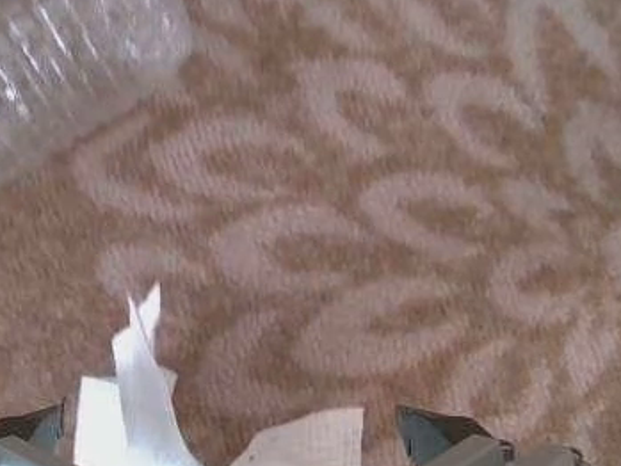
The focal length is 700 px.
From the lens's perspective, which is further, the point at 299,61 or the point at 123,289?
the point at 299,61

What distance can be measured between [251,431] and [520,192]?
14.1 cm

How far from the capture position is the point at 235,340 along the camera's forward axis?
26.8 cm

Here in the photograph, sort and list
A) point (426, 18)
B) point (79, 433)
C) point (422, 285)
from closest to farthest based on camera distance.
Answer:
point (79, 433) < point (422, 285) < point (426, 18)

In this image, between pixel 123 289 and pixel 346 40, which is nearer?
pixel 123 289

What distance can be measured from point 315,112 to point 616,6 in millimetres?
135

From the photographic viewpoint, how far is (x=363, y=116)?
0.30 m

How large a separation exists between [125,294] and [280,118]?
3.81 inches

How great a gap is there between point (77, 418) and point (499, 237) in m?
0.18

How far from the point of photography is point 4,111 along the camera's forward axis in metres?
0.28

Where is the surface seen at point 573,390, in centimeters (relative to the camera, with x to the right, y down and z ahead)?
(9.7, 5.9, 27.4)

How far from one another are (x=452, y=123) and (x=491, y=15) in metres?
0.05

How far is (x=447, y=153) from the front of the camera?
29.4cm

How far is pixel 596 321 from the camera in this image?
0.924 feet

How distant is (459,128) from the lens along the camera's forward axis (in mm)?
298

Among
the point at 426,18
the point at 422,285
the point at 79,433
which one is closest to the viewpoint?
the point at 79,433

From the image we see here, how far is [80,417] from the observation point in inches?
9.88

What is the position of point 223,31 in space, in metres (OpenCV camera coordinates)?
(-0.038, -0.087, 0.299)

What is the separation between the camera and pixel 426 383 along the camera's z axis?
271 millimetres

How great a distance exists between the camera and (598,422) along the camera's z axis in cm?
27.2

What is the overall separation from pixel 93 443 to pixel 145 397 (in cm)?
2.6

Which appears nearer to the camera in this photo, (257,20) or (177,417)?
(177,417)

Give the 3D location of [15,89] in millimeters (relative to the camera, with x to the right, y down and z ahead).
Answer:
(-122, -60, 275)
